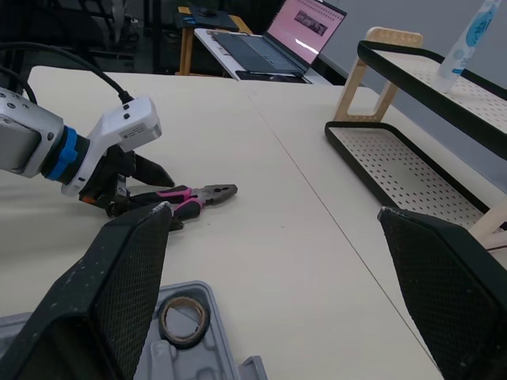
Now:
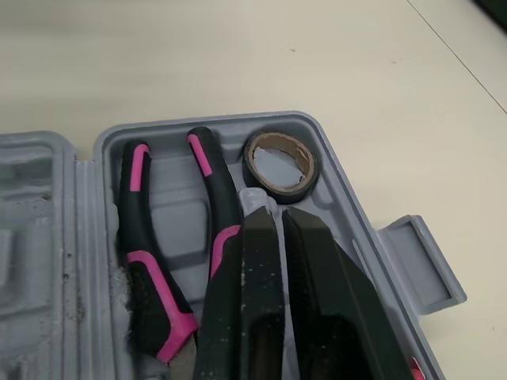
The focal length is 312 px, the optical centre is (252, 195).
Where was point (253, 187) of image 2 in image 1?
[161, 339]
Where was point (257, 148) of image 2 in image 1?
[169, 308]
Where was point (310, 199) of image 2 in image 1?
[201, 343]
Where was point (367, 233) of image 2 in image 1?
[231, 369]
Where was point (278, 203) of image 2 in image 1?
[178, 349]
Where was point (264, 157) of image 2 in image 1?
[173, 314]
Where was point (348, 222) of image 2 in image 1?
[221, 360]
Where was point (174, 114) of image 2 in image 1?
hidden
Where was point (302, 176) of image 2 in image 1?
[197, 326]
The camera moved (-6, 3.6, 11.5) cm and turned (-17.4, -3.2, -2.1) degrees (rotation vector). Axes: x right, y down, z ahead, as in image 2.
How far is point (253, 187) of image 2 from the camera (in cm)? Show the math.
Same point in image 1: (161, 339)
Lens distortion: small
With the camera's turn undone = (161, 339) rotated by (17.4, 3.2, 2.1) degrees = (183, 232)
Disparity in x = 183 - 253 = -70 px
Pixels from centre = 183 - 252 = -69 px
Depth = (focal length * move right - pixels from centre * move ahead) / disparity = (312 * (-6) - (-69) * 11.5) / (-70) = (-1872 - (-793.5)) / (-70) = -1078.5 / (-70) = 15.4 cm
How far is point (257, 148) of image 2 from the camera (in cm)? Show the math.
Same point in image 1: (169, 308)
Lens distortion: small
With the camera's turn undone = (169, 308) rotated by (17.4, 3.2, 2.1) degrees = (190, 205)
Disparity in x = 190 - 257 = -67 px
Pixels from centre = 190 - 252 = -62 px
Depth = (focal length * move right - pixels from centre * move ahead) / disparity = (312 * (-6) - (-62) * 11.5) / (-67) = (-1872 - (-713)) / (-67) = -1159 / (-67) = 17.3 cm
